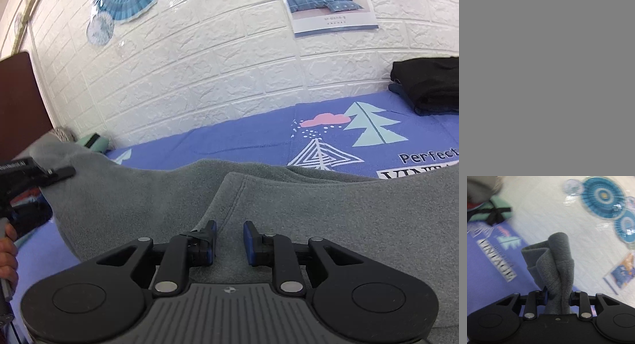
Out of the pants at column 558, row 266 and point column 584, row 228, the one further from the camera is point column 584, row 228.
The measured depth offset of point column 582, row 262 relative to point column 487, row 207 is 21.4 cm.
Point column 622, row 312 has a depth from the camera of 5.0 cm.
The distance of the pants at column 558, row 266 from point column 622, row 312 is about 8.4 cm.
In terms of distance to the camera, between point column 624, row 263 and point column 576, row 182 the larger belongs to point column 624, row 263.
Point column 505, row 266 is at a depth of 26.2 cm.
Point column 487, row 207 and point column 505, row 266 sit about 29.6 cm from each other.
